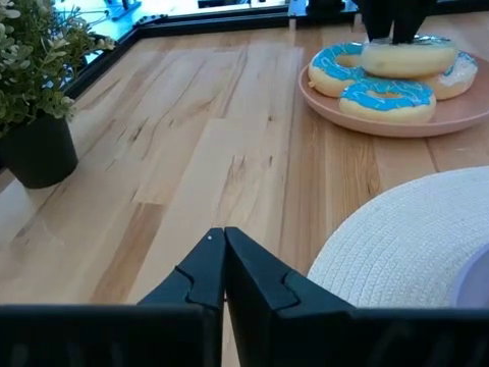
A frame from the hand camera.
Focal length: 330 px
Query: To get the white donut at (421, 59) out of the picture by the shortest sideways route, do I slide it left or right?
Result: Right.
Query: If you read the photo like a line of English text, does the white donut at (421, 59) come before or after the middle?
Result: After.
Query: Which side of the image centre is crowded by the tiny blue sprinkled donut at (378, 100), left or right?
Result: Right.
